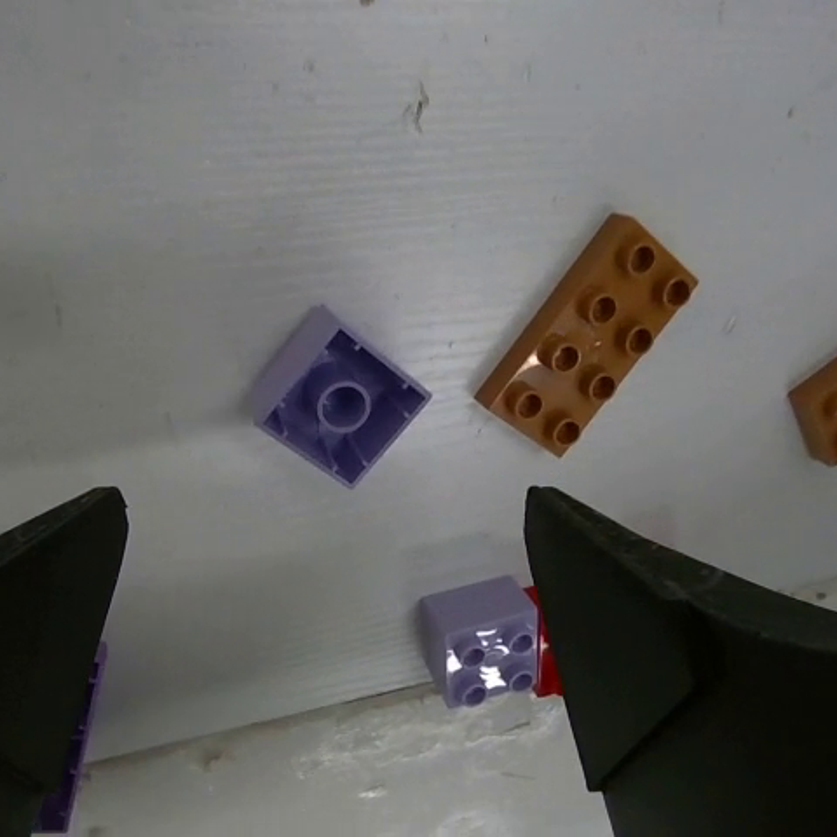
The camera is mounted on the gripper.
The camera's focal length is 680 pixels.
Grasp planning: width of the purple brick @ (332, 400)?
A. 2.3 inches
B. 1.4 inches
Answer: B
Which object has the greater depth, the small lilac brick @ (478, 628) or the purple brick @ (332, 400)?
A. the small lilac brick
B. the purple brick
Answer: A
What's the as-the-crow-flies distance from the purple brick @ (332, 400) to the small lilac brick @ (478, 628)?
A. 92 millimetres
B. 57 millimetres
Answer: A
